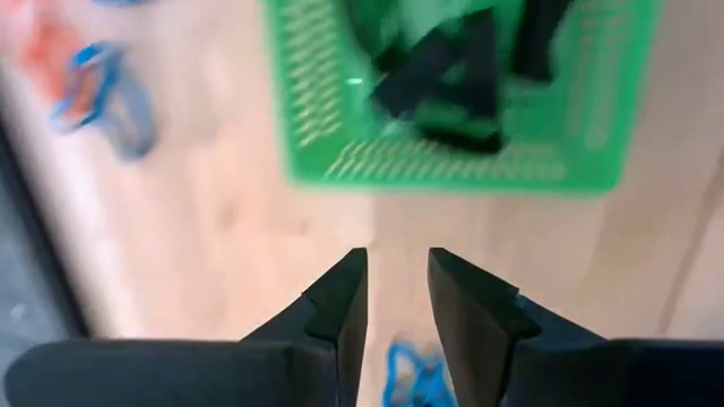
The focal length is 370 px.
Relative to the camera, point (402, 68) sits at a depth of 18.8 centimetres.
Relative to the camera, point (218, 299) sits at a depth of 32.4 centimetres.
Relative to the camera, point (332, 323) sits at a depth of 6.3 centimetres.
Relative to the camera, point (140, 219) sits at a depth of 30.7 centimetres.
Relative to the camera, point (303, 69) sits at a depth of 18.0 centimetres.
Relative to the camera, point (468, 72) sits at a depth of 18.4 centimetres.
